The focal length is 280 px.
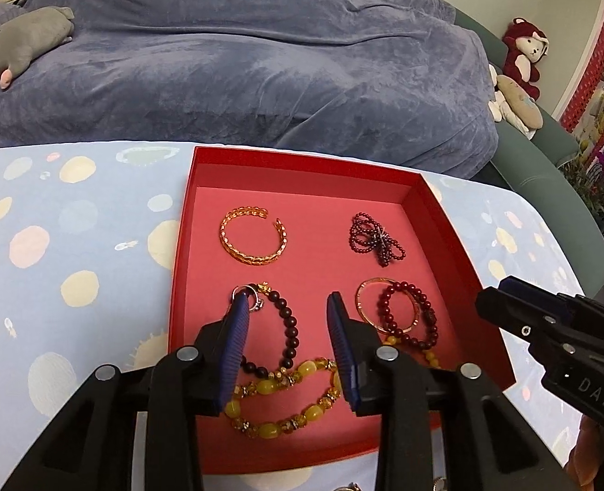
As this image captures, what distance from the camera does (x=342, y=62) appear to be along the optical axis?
33.42 inches

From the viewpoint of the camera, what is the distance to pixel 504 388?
0.164 m

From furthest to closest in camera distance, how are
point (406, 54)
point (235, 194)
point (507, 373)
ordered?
1. point (406, 54)
2. point (235, 194)
3. point (507, 373)

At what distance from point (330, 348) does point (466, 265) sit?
14.3cm

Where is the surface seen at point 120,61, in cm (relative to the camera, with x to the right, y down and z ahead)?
(-48.3, -48.7, 52.2)

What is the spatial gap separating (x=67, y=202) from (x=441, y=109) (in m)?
1.046

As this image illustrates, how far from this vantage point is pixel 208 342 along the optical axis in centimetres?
8.7

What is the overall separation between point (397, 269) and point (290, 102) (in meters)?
0.572

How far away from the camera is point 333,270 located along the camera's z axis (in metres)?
0.244

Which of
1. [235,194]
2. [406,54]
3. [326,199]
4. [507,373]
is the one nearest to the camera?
[507,373]

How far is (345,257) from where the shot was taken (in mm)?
256

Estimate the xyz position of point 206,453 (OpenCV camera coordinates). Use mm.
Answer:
(-55, 128, 131)

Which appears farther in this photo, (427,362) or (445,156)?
(445,156)

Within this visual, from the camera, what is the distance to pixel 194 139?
66.5 centimetres

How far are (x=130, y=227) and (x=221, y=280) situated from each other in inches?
3.77

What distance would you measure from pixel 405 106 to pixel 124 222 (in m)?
0.844

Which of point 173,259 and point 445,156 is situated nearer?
point 173,259

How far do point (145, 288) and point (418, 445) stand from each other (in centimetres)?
19.9

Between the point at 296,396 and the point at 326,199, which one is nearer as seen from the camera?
the point at 296,396

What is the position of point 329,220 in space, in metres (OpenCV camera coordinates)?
(0.027, -0.025, 0.279)

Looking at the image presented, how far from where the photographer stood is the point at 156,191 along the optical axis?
243mm

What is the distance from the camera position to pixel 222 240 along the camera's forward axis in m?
0.225

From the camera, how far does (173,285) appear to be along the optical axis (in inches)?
5.73
